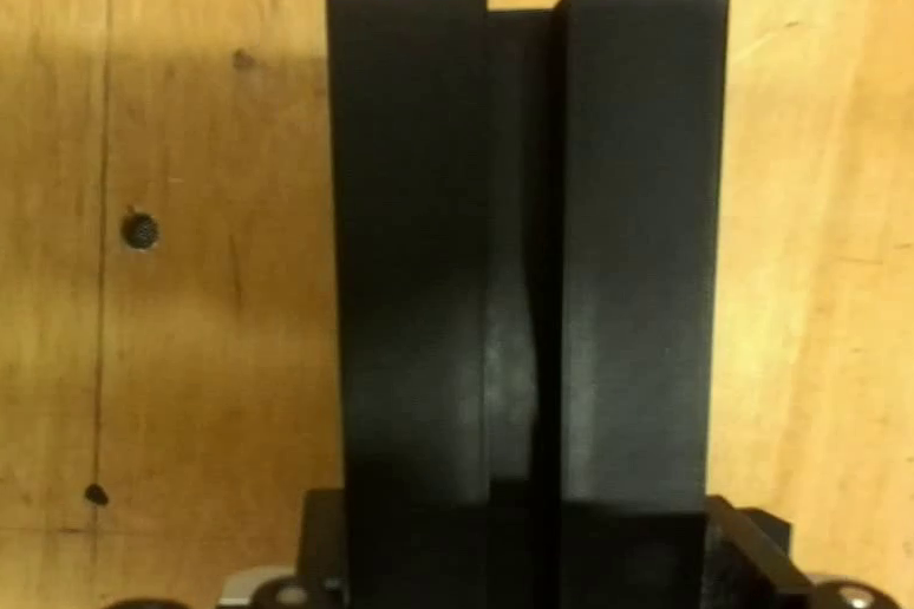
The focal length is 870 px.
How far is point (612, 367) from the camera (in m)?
0.14
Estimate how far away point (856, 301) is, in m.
0.24
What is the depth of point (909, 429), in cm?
24.6
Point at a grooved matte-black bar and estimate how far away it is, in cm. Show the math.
Pixel: (645, 34)
Edges: (562, 356), (710, 357)
Size in the image = √((710 − 562)² + (357 − 356)²) = 148 px
True size ≈ 2.4 cm
Distance from the camera = focal length × true size / size in the image = 870 × 2.4 / 148 = 14.1 cm
